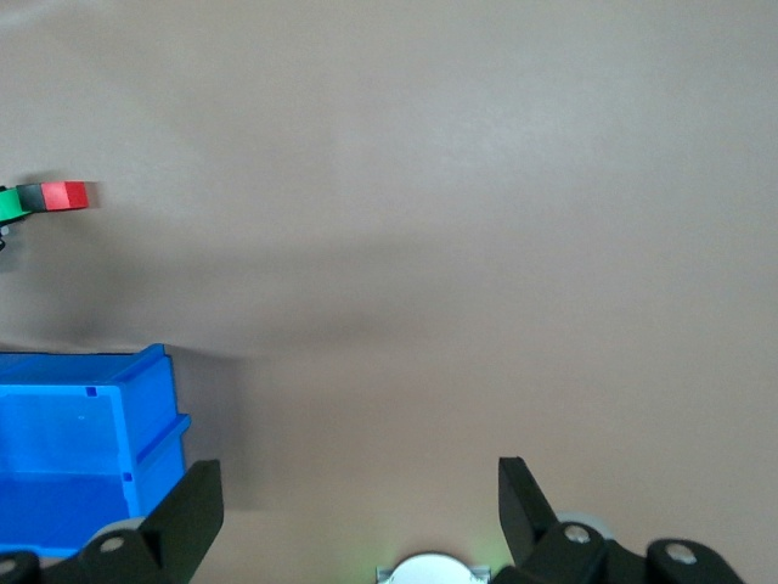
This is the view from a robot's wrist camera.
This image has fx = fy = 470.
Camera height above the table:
0.644 m
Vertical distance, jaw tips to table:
0.499 m
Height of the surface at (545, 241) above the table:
0.000 m
